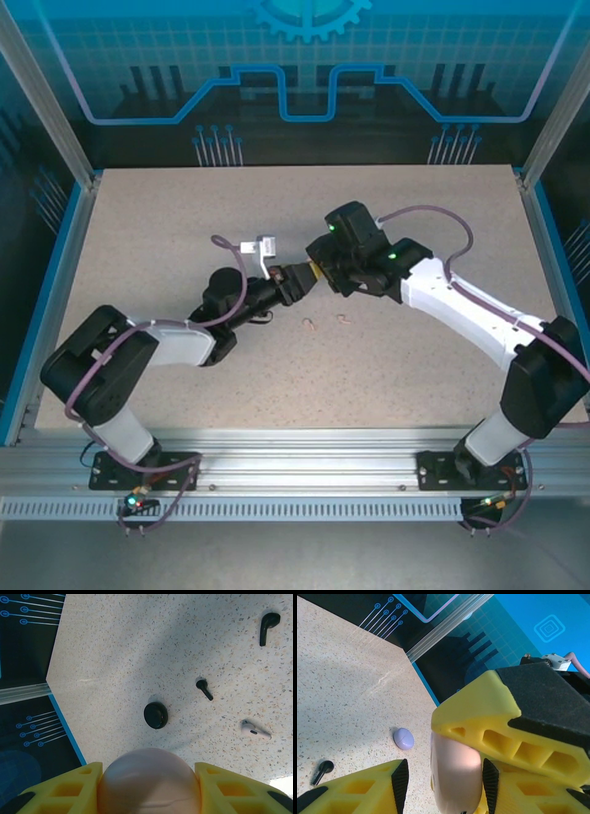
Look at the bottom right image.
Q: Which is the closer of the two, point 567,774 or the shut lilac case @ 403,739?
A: point 567,774
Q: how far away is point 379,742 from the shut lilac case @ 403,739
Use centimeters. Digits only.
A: 5.3
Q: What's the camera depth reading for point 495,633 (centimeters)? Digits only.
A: 67.5
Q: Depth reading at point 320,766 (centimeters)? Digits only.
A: 22.1
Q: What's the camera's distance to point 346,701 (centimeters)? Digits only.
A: 32.5
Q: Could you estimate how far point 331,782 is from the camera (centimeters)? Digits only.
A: 7.0
